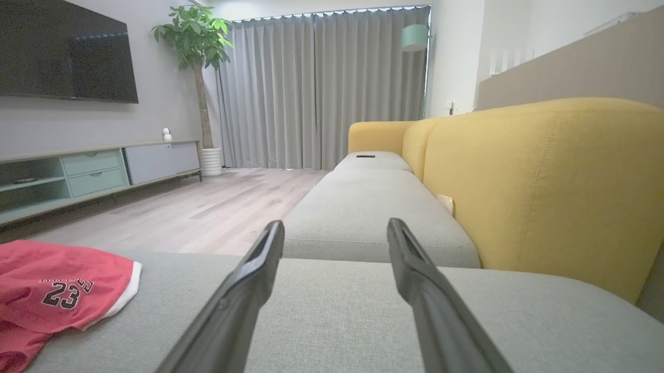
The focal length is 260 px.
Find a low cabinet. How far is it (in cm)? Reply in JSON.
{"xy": [78, 171], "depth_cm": 173.1}
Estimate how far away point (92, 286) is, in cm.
33.6
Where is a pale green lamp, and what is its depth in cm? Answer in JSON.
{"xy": [415, 39], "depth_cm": 279.4}
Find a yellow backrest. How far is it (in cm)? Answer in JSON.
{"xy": [544, 181], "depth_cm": 49.0}
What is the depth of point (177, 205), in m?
2.108
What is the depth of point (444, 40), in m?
2.429
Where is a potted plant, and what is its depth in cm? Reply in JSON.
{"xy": [195, 37], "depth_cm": 282.8}
